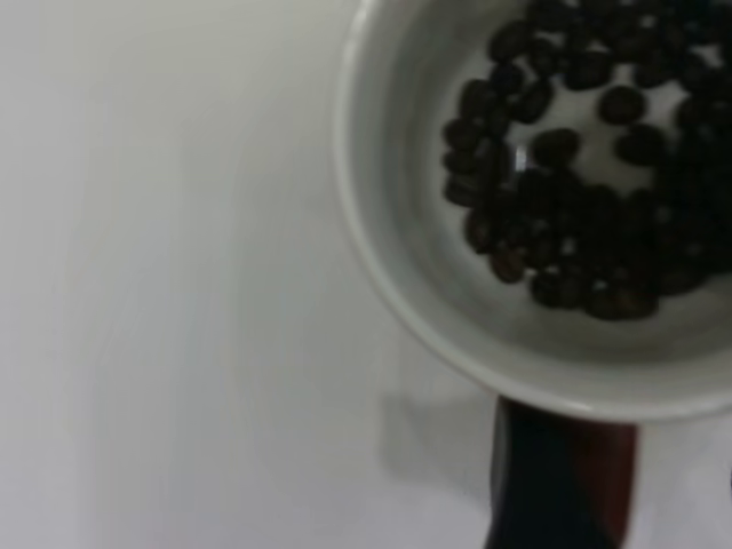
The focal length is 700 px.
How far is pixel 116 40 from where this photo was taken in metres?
0.203

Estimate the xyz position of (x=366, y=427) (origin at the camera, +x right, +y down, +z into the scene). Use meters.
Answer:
(-0.002, 0.039, 0.188)

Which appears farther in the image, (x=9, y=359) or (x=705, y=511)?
(x=9, y=359)

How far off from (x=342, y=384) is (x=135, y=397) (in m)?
0.067

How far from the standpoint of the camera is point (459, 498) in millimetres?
182

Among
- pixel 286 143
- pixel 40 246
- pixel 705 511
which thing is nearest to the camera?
pixel 705 511

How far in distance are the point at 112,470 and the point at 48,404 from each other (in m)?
0.030

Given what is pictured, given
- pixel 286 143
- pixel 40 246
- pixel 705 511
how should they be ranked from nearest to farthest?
pixel 705 511
pixel 286 143
pixel 40 246

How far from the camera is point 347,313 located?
0.190 m

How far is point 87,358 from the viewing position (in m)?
0.217

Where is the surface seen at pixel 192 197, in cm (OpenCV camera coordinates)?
(-5.2, -2.5, 20.1)

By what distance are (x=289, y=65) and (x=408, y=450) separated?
108mm

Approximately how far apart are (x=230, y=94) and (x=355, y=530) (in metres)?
0.125

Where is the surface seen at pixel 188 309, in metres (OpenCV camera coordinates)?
(-0.054, 0.008, 0.205)

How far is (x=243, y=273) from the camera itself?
19.9 centimetres

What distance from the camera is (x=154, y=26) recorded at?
0.200 meters

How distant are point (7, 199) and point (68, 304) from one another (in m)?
0.038

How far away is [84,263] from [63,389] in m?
0.041

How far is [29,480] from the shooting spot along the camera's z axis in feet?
0.746

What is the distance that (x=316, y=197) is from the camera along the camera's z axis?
19.1 centimetres

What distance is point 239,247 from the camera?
0.652 ft

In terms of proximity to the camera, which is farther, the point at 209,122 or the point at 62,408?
the point at 62,408
